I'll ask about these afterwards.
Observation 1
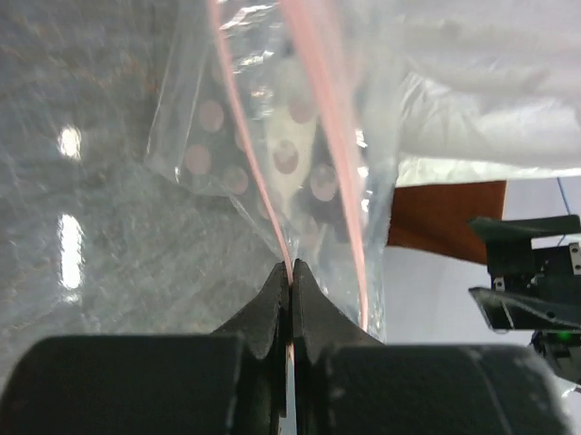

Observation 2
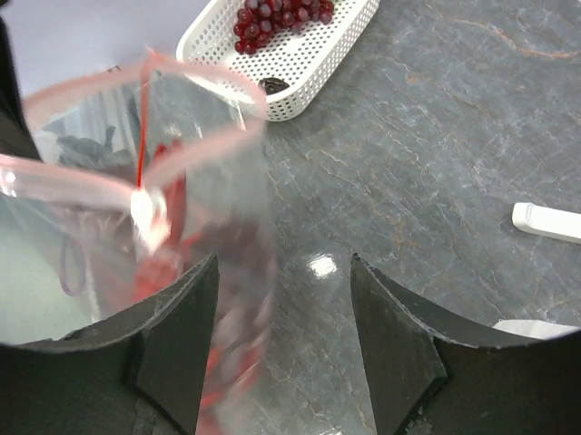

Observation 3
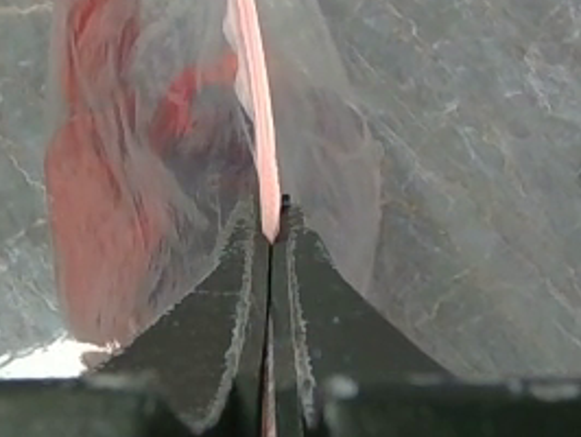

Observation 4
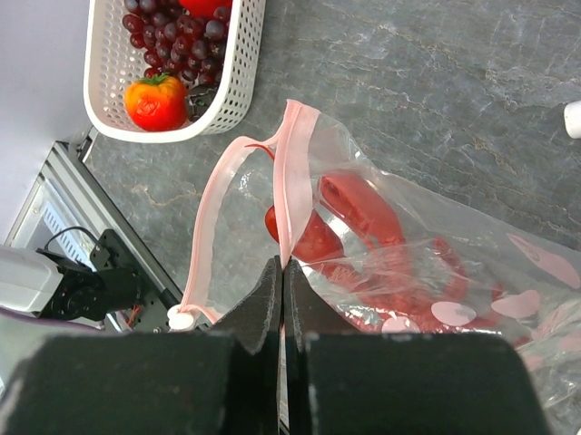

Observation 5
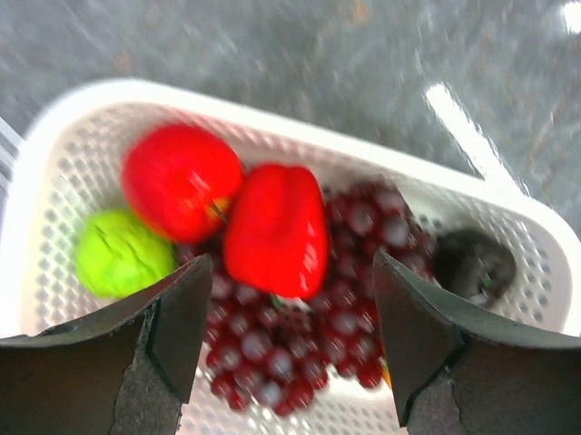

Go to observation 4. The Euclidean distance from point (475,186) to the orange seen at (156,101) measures 369 mm.
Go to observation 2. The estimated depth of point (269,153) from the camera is 550 mm.
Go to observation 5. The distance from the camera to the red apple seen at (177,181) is 216 mm.
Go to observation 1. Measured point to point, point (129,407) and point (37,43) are 275 mm apart.
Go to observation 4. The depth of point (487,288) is 318 mm.
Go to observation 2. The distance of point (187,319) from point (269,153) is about 467 mm.
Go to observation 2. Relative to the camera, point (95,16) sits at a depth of 618 mm.
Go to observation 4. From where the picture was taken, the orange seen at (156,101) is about 428 mm away.
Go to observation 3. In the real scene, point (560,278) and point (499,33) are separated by 165 mm, point to point.
